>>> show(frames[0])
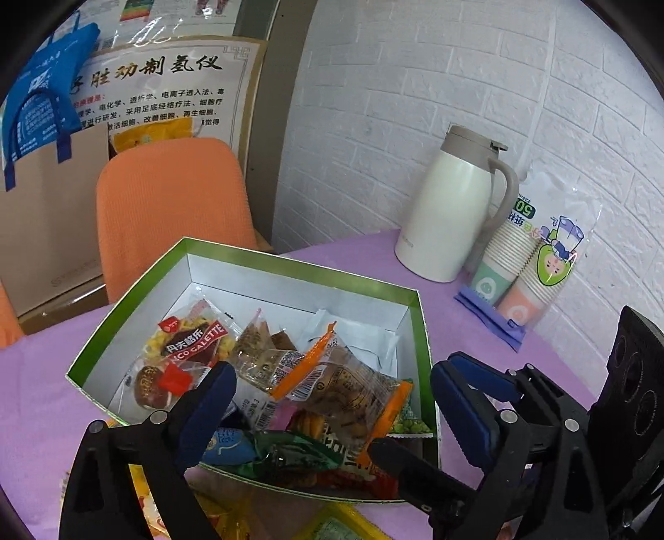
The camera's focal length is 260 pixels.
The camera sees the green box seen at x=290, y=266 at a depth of 10.5in.
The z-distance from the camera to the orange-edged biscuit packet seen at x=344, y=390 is 5.6in.
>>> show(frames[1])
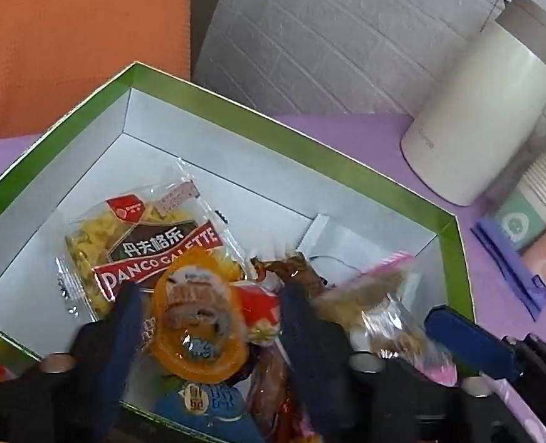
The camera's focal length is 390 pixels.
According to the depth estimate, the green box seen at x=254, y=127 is 10.6in from the camera.
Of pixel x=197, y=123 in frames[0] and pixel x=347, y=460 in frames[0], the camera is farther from pixel x=197, y=123 in frames[0].
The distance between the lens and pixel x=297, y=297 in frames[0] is 11.5in.
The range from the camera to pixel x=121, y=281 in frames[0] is 15.8in.
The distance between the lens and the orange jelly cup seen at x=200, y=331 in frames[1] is 6.4in.
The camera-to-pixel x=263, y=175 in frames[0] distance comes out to 35.0in.
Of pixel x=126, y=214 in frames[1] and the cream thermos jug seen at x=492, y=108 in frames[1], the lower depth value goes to pixel x=126, y=214 in frames[1].
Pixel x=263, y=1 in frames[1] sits 29.7in from the camera.
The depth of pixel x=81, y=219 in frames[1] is 7.6in.
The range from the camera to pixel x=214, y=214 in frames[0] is 20.0in.
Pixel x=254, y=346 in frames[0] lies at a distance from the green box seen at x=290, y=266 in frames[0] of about 4.4in.
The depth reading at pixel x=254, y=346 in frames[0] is 6.9in.
